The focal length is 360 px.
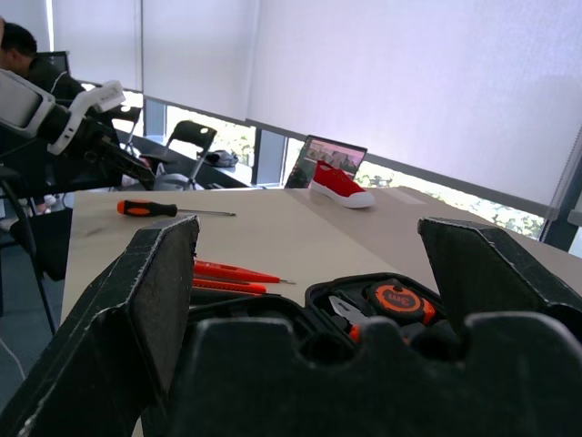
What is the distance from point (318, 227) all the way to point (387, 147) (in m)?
0.598

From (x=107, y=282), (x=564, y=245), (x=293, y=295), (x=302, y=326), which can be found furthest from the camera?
(x=564, y=245)

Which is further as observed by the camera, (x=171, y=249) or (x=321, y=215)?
(x=321, y=215)

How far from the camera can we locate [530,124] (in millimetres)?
784

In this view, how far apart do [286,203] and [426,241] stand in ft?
1.984

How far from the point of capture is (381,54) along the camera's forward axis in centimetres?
109.5

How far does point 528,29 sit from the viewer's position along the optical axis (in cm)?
78.1

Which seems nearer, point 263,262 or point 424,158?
point 263,262

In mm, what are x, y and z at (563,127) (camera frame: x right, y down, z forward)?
(571, -180, 738)

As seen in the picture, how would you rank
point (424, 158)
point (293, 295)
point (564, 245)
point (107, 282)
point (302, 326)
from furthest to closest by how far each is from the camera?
point (424, 158) > point (564, 245) > point (293, 295) > point (302, 326) > point (107, 282)

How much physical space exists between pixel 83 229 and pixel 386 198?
608 mm

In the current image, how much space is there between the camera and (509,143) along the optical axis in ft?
2.689

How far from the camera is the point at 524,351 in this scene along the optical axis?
0.045m

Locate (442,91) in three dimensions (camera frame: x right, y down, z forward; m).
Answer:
(0.411, -0.323, 0.945)

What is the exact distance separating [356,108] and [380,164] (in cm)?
22.5

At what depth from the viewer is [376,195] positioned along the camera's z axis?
83.4cm

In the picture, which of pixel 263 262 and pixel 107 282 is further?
pixel 263 262

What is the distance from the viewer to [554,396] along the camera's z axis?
0.040 metres

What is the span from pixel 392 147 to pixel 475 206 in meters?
0.287

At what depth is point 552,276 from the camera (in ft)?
0.206

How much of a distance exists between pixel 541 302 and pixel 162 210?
53.6 centimetres

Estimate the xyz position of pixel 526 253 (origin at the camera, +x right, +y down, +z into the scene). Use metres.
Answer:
(0.046, 0.007, 0.068)

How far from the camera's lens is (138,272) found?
0.208ft
